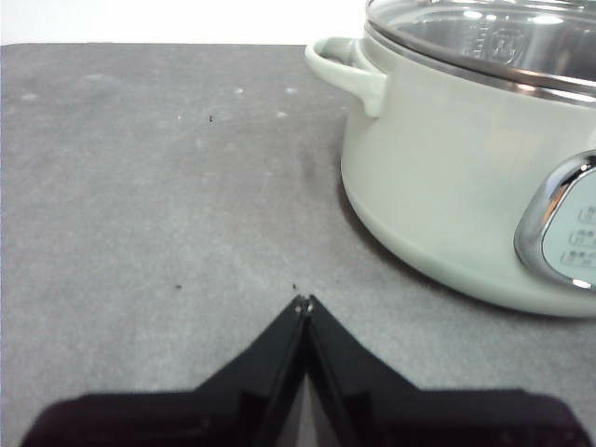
You're looking through the wrist camera. How would you move to aim straight at the lid? Roughly is fine.
0.19 m to the right, 0.09 m up
How far must I push the gripper forward so the fingertips line up with the pot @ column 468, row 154? Roughly is fine.
0.08 m
So how far away from us is the lid in this picture? Roughly is fine.
0.34 m
From the wrist cam's point of view, where is the pot relative to the gripper's aim, horizontally and vertically? Roughly is fine.
0.08 m to the right, 0.03 m up
